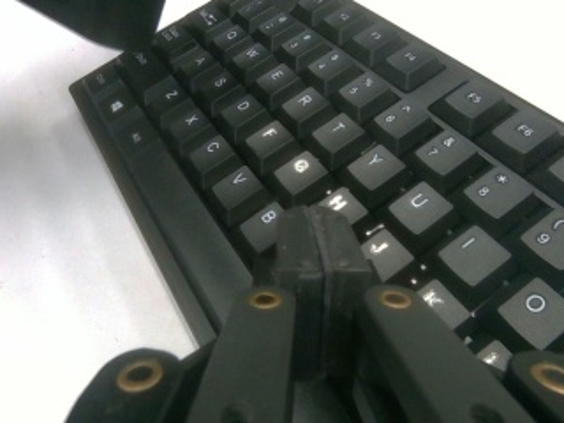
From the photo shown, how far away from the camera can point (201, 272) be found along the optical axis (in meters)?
0.12

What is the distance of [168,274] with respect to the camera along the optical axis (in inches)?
4.80

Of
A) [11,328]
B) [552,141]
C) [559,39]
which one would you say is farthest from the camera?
[559,39]

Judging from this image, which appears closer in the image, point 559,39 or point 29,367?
point 29,367

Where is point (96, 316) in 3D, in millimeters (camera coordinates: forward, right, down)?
(134, -66, 37)

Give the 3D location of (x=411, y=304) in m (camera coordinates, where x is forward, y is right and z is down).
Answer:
(0.065, 0.022, 0.016)

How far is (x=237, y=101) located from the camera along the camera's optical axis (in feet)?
0.49

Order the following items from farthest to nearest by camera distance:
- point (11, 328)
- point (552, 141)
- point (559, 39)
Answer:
point (559, 39), point (11, 328), point (552, 141)

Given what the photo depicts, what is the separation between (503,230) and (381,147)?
0.04 m

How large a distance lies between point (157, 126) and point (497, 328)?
0.440 feet

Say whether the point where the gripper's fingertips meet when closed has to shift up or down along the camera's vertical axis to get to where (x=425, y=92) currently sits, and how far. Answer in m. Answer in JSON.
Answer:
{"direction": "up", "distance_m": 0.048}

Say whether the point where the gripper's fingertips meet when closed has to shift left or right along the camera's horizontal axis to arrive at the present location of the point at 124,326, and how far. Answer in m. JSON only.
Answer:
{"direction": "left", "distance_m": 0.061}

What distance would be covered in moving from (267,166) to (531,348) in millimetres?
89

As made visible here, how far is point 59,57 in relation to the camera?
0.724ft

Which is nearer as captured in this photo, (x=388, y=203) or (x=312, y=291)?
(x=312, y=291)

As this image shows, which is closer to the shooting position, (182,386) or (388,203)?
(182,386)

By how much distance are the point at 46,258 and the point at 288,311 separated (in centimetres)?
12.8

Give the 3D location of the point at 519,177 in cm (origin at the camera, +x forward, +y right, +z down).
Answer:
(11.1, 6.8, -1.0)

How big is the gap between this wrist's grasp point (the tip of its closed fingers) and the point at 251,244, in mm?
17

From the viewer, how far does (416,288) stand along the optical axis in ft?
0.33

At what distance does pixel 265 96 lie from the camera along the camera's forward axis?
0.485ft

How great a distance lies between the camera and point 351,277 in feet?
0.23

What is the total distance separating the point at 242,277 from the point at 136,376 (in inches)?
2.27

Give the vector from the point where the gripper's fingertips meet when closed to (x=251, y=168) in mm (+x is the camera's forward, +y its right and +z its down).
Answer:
(24, -18, -22)

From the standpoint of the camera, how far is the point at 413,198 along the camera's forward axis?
112mm

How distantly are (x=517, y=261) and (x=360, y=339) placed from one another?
0.06m

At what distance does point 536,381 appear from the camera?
51mm
